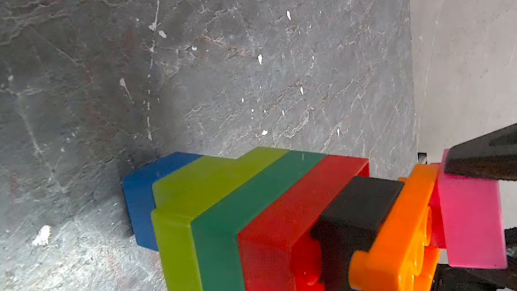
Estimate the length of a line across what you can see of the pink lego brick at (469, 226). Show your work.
Real size ≈ 3.0 cm
Edge pixels: (469, 177), (469, 267)
Size in the image = 267 - 177 = 90 px
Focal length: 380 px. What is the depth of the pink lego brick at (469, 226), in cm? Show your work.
Distance from the camera = focal length × real size / size in the image = 380 × 3.0 / 90 = 12.7 cm
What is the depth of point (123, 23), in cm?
16.7
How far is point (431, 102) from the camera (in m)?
0.682
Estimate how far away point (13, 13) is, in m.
0.130
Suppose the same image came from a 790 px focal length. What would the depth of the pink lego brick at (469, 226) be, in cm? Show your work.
Distance from the camera = focal length × real size / size in the image = 790 × 3.0 / 90 = 26.3 cm
